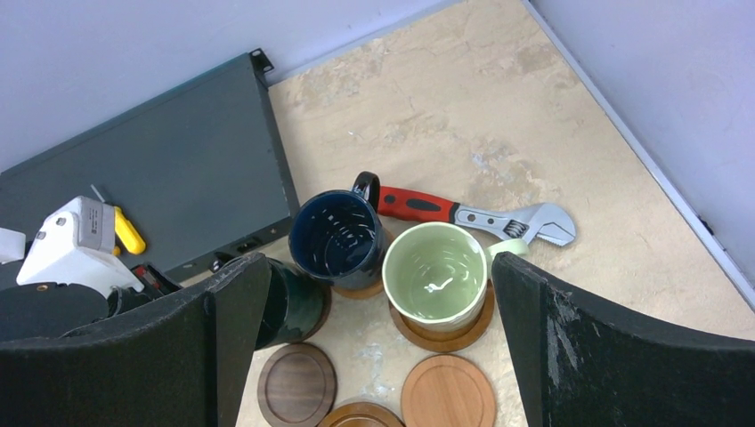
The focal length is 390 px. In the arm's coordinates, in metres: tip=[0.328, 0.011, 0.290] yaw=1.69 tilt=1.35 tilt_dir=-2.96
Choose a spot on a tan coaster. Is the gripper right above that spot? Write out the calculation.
Tan coaster: pixel (436, 342)
Going straight down, the gripper lands at: (456, 347)
Offset right in the image ≈ -0.019 m
Offset up in the image ≈ 0.006 m
Image right, in the arm's axes = (cos(yaw), sin(yaw)) = (cos(1.69), sin(1.69)) = (-0.119, 0.993)
Image up, in the arm's axes = (-sin(yaw), cos(yaw)) = (-0.993, -0.119)
Move = offset right × image right + offset up × image up = -0.019 × (-0.119, 0.993) + 0.006 × (-0.993, -0.119) = (-0.004, -0.020) m
Target = tip + move = (0.328, 0.011) + (-0.004, -0.020) = (0.324, -0.009) m
Length of the move = √((-0.004)² + (-0.020)²) = 0.02040 m
Lined up (within 0.02 m)? 0.02040 ≥ 0.02, so no
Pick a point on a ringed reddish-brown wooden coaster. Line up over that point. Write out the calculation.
Ringed reddish-brown wooden coaster: pixel (297, 377)
Going straight down, the gripper lands at: (456, 347)
Offset right in the image ≈ -0.170 m
Offset up in the image ≈ -0.024 m
Image right, in the arm's axes = (cos(yaw), sin(yaw)) = (cos(1.69), sin(1.69)) = (-0.119, 0.993)
Image up, in the arm's axes = (-sin(yaw), cos(yaw)) = (-0.993, -0.119)
Move = offset right × image right + offset up × image up = -0.170 × (-0.119, 0.993) + (-0.024) × (-0.993, -0.119) = (0.044, -0.166) m
Target = tip + move = (0.328, 0.011) + (0.044, -0.166) = (0.372, -0.155) m
Length of the move = √(0.044² + (-0.166)²) = 0.172 m
Already lined up (within 0.02 m)? 0.172 ≥ 0.02, so no
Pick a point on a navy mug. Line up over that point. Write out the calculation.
Navy mug: pixel (336, 236)
Going straight down, the gripper lands at: (456, 347)
Offset right in the image ≈ -0.122 m
Offset up in the image ≈ 0.123 m
Image right, in the arm's axes = (cos(yaw), sin(yaw)) = (cos(1.69), sin(1.69)) = (-0.119, 0.993)
Image up, in the arm's axes = (-sin(yaw), cos(yaw)) = (-0.993, -0.119)
Move = offset right × image right + offset up × image up = -0.122 × (-0.119, 0.993) + 0.123 × (-0.993, -0.119) = (-0.108, -0.136) m
Target = tip + move = (0.328, 0.011) + (-0.108, -0.136) = (0.220, -0.125) m
Length of the move = √((-0.108)² + (-0.136)²) = 0.174 m
Already lined up (within 0.02 m)? 0.174 ≥ 0.02, so no
